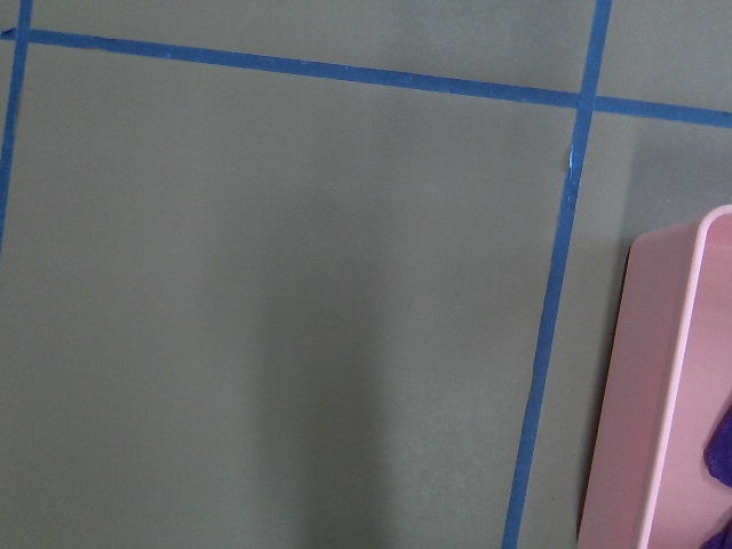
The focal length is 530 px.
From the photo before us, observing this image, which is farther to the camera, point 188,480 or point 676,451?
point 188,480

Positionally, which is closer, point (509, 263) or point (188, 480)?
point (509, 263)

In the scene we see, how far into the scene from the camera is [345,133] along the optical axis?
1.192 feet

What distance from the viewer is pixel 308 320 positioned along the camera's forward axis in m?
0.37

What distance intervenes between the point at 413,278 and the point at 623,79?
0.19 m

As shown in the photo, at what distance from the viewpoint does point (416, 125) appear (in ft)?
1.18

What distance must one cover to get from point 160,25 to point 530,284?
314mm

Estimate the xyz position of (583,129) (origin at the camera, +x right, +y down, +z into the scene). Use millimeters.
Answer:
(143, -95, 349)

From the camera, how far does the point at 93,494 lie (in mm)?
390

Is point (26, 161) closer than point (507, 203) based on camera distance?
No

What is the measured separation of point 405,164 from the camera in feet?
1.18

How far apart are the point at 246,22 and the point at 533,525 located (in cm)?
40.0

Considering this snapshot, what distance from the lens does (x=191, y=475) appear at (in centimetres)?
38.3

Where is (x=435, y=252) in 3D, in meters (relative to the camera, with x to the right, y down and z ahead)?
(0.046, -0.014, 0.361)

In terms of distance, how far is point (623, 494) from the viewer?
292 mm

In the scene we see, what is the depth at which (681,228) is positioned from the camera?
10.83 inches

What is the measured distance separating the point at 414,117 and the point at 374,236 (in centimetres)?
8.5

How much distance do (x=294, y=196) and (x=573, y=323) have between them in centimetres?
20.9

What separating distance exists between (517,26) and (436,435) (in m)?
0.28

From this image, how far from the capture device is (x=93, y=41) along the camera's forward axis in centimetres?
37.6

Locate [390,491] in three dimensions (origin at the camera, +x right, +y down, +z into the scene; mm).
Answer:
(16, 153, 371)
